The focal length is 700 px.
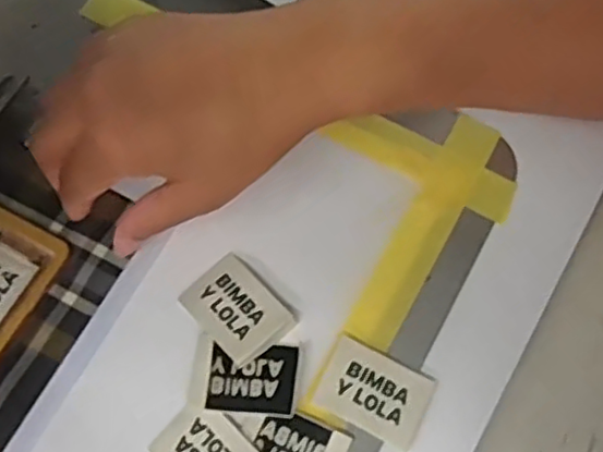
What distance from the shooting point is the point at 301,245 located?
355mm

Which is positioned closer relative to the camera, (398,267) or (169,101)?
(169,101)

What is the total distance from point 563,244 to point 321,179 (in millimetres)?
129

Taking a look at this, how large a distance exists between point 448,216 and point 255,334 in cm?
11.4

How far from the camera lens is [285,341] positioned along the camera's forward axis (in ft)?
1.095

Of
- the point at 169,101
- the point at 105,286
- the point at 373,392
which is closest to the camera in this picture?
the point at 169,101

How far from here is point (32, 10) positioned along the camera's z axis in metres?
0.414

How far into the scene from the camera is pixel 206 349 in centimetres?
33.1

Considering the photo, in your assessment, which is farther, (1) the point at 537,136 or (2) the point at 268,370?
(1) the point at 537,136

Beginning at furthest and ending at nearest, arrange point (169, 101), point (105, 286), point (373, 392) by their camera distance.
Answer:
point (105, 286) > point (373, 392) > point (169, 101)

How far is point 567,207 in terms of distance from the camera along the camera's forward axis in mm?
355

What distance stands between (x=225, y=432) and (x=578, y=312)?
18.4 centimetres

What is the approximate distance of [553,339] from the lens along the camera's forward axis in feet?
1.124

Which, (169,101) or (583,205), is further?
(583,205)

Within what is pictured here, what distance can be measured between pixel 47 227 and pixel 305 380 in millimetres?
155

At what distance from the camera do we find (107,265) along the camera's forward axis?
0.355 meters

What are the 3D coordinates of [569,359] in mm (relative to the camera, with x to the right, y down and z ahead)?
(133, 67, 340)

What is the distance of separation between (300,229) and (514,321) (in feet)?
0.383

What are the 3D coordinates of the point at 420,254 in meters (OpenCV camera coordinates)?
(0.059, 0.014, 0.346)

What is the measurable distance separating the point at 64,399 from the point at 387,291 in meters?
0.160

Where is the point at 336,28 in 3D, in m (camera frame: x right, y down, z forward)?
(0.014, -0.080, 0.283)

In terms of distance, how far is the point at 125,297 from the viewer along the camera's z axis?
34.8cm

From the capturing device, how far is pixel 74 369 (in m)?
0.337
